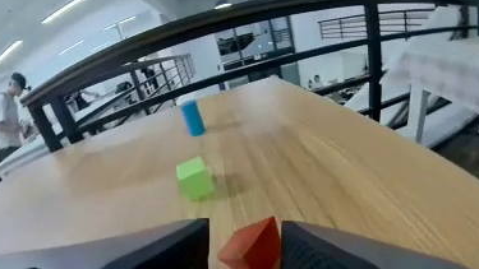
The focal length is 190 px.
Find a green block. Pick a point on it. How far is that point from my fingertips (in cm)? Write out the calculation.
Where the fingertips would meet: at (231, 222), depth ≈ 10.7 cm
Green block: at (194, 180), depth ≈ 18.3 cm
Ahead = object depth - fingertip depth = 18.3 - 10.7 = 7.6 cm
Right of the fingertips ≈ -4.0 cm
Down from the fingertips ≈ -0.5 cm
Distance = √(ahead² + right² + down²) = √(7.6² + (-4.0)² + (-0.5)²) = 8.6 cm
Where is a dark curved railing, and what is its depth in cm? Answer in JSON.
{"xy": [104, 65], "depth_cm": 59.2}
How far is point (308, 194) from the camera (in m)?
0.16
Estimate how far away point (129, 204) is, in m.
0.21
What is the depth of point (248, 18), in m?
0.63
